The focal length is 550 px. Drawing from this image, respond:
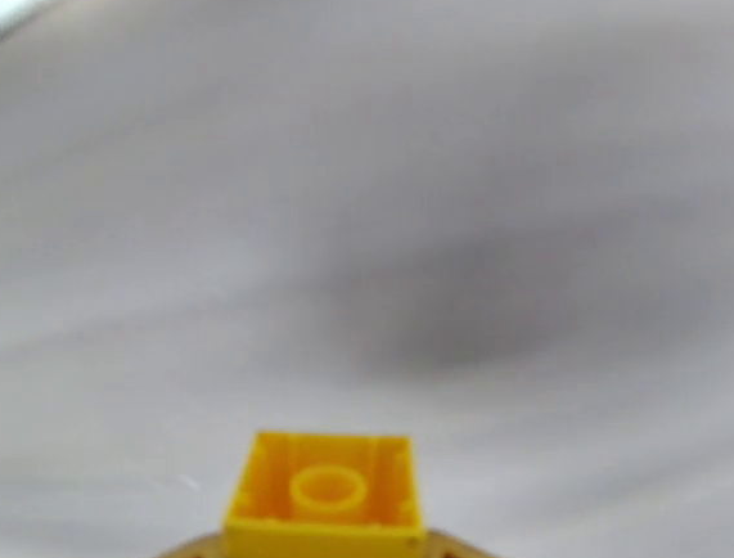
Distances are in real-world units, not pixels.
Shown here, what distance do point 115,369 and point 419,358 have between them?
0.11 metres

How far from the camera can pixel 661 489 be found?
0.16 metres

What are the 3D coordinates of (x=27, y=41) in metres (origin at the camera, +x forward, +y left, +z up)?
(0.199, 0.160, 0.117)

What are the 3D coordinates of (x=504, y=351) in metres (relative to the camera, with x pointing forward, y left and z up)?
(0.170, -0.045, -0.023)

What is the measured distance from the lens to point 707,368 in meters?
0.16

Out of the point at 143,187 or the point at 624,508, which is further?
the point at 143,187

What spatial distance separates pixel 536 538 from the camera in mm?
167

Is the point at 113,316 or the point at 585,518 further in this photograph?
the point at 113,316

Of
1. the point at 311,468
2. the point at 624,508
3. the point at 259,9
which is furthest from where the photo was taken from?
the point at 259,9

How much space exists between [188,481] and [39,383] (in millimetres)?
79

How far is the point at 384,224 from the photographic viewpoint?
17.6 centimetres

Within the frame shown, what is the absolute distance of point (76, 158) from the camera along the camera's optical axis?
7.57 inches

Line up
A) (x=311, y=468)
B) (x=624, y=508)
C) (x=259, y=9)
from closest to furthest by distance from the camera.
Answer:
(x=311, y=468) → (x=624, y=508) → (x=259, y=9)

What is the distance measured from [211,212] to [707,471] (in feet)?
0.68

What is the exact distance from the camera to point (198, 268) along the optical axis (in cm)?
18.4

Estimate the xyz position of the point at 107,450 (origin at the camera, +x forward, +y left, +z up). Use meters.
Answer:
(0.188, 0.102, -0.068)

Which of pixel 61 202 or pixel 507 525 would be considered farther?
pixel 61 202

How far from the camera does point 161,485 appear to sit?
0.18 meters

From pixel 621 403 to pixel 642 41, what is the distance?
0.430 feet

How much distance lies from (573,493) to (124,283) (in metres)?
0.18

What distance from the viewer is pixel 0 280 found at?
197 millimetres

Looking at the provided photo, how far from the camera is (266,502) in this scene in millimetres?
92

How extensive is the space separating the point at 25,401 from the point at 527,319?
0.20 m
